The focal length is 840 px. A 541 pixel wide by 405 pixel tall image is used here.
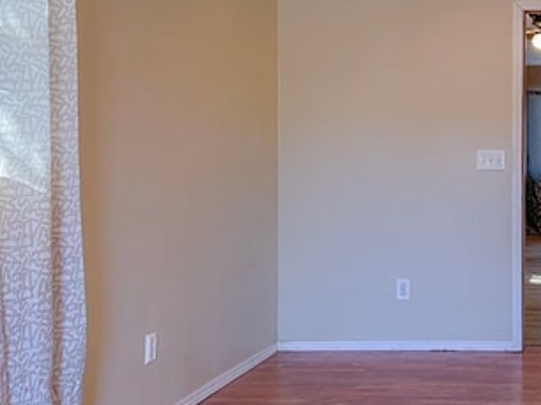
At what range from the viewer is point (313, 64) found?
480 centimetres

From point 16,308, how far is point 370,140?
266 cm

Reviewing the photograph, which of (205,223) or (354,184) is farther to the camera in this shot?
(354,184)

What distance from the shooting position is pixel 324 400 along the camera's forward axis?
383 cm

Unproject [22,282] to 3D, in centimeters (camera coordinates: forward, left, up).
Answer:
(252, 71, -23)

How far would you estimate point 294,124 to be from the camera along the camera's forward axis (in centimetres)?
483

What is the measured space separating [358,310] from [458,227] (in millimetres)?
747

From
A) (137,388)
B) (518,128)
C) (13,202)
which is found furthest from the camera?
(518,128)

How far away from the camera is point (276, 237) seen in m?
4.83

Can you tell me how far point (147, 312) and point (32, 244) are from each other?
93 cm

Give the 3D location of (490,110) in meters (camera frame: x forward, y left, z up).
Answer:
(4.60, -1.22, 0.51)

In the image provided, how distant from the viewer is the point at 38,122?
8.35 feet

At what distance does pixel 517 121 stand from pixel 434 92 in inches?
19.2

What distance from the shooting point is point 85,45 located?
2998 millimetres

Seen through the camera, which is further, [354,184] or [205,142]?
[354,184]

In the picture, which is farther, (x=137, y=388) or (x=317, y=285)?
(x=317, y=285)

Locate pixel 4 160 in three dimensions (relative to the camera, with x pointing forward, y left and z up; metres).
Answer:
(2.47, 0.74, 0.12)

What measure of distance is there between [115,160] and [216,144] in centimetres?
91

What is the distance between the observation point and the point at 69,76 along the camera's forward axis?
269 cm

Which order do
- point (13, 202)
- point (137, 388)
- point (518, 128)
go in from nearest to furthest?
point (13, 202) → point (137, 388) → point (518, 128)

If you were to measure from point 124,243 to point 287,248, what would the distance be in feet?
5.74

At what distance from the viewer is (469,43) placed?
15.1 feet

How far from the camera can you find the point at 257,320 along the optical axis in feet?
15.0
